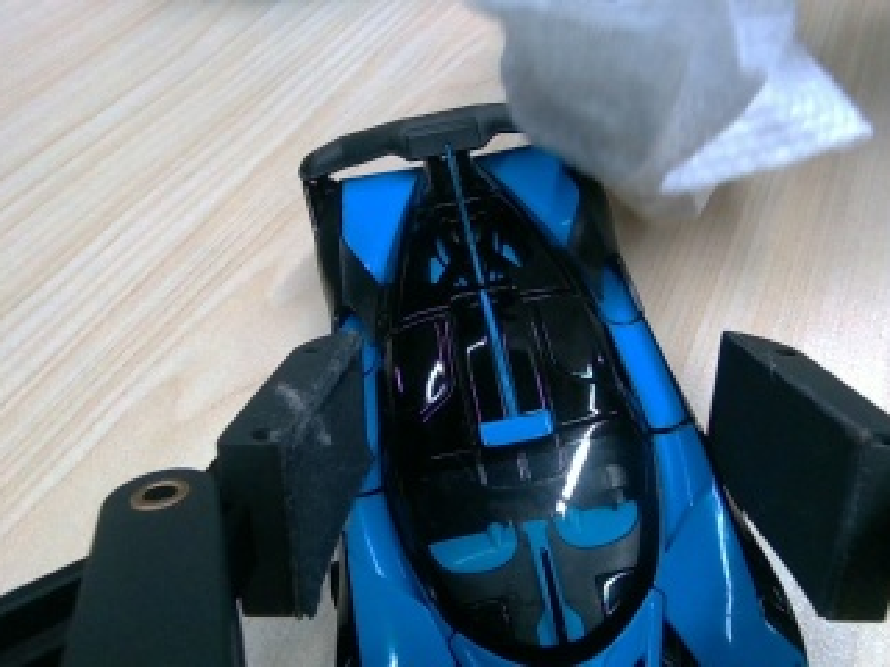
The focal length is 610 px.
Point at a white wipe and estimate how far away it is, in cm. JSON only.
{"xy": [671, 90], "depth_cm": 10.9}
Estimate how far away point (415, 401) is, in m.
0.099
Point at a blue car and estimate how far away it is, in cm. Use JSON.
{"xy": [549, 548], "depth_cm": 9.3}
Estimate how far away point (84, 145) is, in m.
0.207
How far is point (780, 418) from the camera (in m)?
0.078
